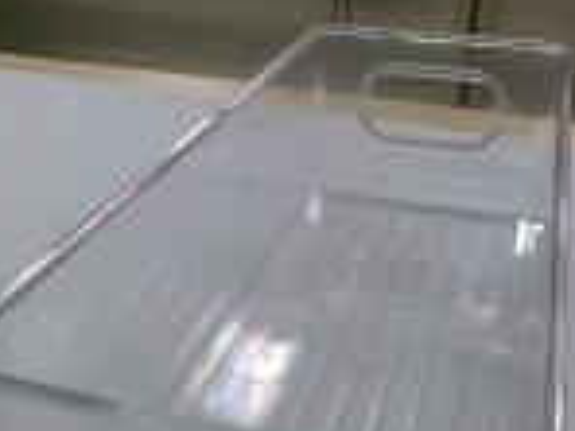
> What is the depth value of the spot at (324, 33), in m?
Roughly 0.347 m
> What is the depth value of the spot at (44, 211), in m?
Roughly 0.357 m
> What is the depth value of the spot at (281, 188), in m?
Roughly 0.327 m
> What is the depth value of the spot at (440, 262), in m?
Roughly 0.324 m
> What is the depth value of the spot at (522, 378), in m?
Roughly 0.262 m
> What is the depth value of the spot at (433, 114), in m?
Roughly 0.546 m
